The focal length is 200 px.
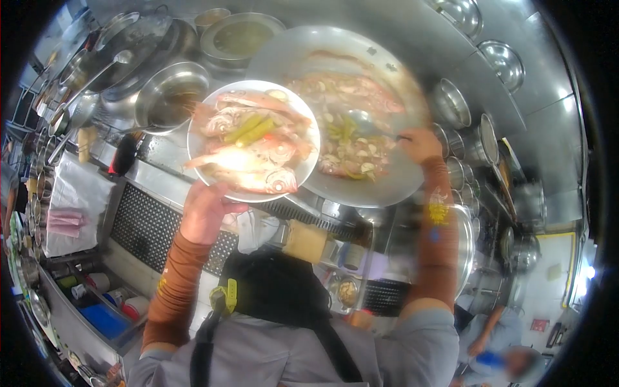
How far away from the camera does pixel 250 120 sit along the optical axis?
0.270 metres

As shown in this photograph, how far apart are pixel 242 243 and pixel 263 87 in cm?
39.6

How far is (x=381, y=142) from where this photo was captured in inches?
21.09

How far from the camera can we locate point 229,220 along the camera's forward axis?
1.734 ft

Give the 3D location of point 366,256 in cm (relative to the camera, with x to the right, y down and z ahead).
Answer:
(22.2, 20.2, 60.8)

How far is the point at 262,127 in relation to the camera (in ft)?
0.885

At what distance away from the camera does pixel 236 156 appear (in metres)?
0.275

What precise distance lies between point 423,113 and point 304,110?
0.449m

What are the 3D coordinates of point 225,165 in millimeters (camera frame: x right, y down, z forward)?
(-113, -46, 284)

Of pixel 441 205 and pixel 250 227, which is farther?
pixel 250 227

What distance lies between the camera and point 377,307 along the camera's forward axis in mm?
1542

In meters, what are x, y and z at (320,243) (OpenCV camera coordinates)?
(0.061, 0.145, 0.580)

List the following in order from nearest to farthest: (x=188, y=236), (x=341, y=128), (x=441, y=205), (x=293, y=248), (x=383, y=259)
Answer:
(x=188, y=236) → (x=441, y=205) → (x=341, y=128) → (x=293, y=248) → (x=383, y=259)

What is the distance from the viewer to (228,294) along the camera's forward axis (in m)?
0.307

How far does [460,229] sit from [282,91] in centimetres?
77.2

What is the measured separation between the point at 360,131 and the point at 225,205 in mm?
406

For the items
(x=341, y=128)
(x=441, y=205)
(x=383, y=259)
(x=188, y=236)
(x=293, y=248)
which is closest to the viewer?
(x=188, y=236)

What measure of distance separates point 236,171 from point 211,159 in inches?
1.82

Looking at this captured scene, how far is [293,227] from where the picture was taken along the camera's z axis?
56.7 cm

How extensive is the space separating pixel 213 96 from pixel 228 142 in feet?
0.369

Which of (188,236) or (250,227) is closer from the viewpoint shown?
(188,236)

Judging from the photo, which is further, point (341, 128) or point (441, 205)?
point (341, 128)

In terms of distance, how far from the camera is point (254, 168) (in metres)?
0.296
